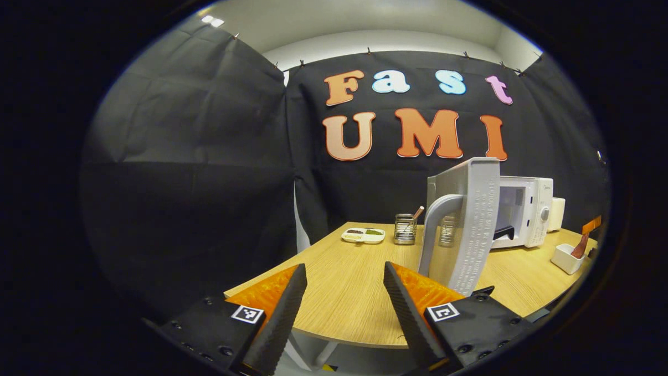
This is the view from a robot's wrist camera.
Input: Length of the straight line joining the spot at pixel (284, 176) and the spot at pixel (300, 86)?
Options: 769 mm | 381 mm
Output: 769 mm
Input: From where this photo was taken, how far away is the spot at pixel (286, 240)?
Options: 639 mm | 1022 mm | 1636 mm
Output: 1022 mm
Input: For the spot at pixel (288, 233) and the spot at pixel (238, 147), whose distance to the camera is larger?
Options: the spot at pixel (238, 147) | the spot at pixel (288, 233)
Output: the spot at pixel (288, 233)
